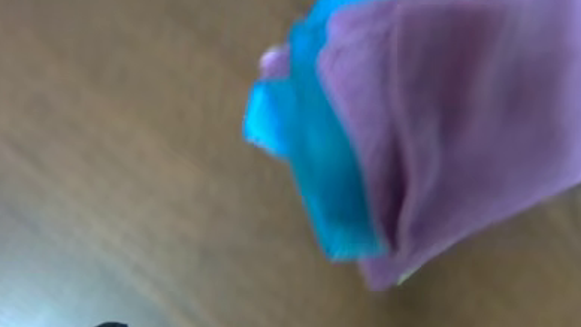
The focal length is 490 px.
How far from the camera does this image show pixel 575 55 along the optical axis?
0.225m

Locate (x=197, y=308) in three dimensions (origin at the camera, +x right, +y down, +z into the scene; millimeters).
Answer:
(-55, 88, 300)

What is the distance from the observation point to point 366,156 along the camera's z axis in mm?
210

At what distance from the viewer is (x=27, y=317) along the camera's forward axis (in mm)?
284

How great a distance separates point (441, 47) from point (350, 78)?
0.045 meters

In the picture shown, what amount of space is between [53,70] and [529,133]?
0.884 ft

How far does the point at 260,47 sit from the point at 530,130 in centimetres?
18.1

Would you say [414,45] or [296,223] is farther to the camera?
[296,223]

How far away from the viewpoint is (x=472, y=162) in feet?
0.721

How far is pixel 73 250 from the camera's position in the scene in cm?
29.3

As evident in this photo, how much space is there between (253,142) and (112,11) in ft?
0.382

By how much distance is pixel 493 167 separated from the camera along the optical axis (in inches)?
8.72

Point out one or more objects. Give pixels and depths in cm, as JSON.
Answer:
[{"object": "blue cloth", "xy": [320, 170], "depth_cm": 24.2}, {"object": "purple cloth", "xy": [484, 88], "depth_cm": 22.0}]

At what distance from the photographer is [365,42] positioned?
0.683 feet

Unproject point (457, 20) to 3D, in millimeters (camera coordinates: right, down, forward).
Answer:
(75, -65, 212)

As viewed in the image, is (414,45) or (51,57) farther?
(51,57)

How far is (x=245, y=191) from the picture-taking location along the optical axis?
0.314 meters

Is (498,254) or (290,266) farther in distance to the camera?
(498,254)
